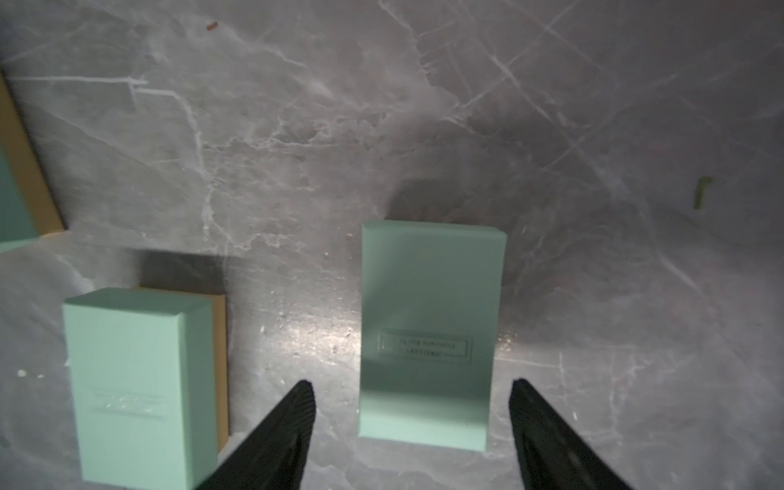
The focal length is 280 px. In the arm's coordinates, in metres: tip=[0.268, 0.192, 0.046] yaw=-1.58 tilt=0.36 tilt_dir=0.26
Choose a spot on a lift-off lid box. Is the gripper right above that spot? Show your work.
Lift-off lid box: pixel (427, 331)
Where the gripper would land: (407, 382)
Error right in the image ≈ 0.008 m
Error up in the image ≈ 0.019 m
Image right, in the arm's axes = (cos(yaw), sin(yaw)) = (cos(-1.58), sin(-1.58)) = (-0.009, -1.000)
Image up, in the arm's axes = (-sin(yaw), cos(yaw)) = (1.000, -0.009)
Move = error right * image right + error up * image up = 0.008 * (-0.009, -1.000) + 0.019 * (1.000, -0.009) = (0.019, -0.008) m
Target = tip + move = (0.268, 0.192) + (0.019, -0.008) = (0.287, 0.184) m
Distance to move = sqrt(0.019^2 + (-0.008)^2) = 0.021 m
Lined up (within 0.02 m)? 0.021 >= 0.02, so no
